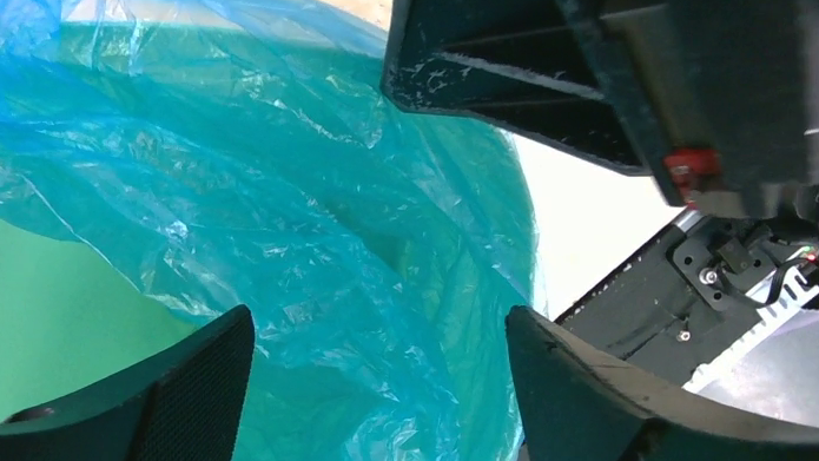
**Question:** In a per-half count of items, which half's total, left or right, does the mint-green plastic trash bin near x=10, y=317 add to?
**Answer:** left

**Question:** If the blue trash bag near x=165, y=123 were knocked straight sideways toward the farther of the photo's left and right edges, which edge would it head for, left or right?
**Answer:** right

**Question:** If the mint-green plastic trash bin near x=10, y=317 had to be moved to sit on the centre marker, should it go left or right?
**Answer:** right

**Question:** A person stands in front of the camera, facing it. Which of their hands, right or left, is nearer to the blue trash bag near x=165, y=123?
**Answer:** right

